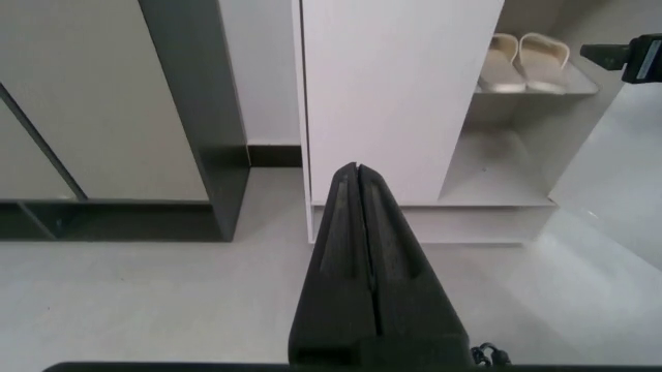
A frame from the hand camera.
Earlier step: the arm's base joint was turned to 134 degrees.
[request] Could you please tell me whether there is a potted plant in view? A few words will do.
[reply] No, there isn't one.
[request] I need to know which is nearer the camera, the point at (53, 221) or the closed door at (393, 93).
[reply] closed door at (393, 93)
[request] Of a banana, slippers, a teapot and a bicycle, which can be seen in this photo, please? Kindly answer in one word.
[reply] Slippers
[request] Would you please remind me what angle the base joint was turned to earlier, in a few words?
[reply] 134 degrees
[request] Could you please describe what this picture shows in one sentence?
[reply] A dark gripper points towards a white cabinet that stands partly open on a pale floor, with a pair of light-coloured slippers on a shelf inside and a grey cabinet to the left.
